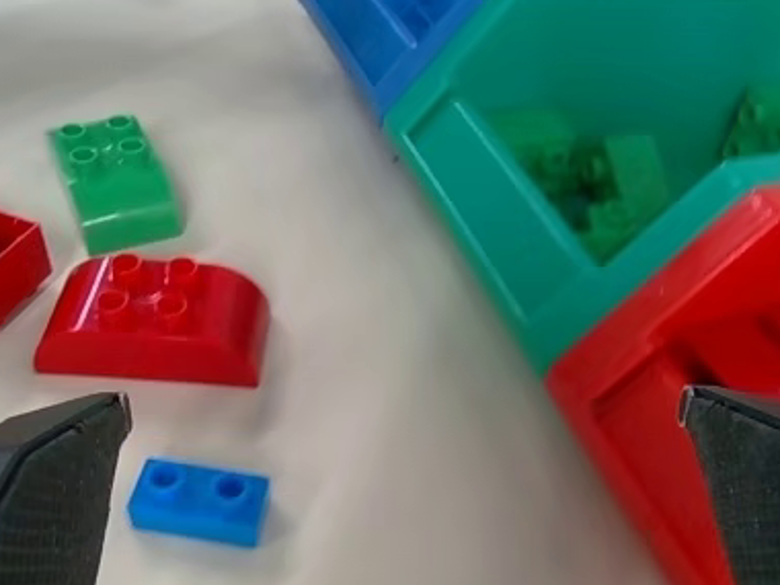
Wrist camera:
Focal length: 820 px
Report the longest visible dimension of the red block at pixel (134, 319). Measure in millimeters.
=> 59 mm
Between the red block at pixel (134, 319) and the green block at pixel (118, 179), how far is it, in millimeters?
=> 74 mm
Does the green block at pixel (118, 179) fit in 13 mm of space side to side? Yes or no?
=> no
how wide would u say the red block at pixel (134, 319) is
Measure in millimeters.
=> 35 mm
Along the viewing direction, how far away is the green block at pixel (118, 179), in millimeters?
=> 271 mm
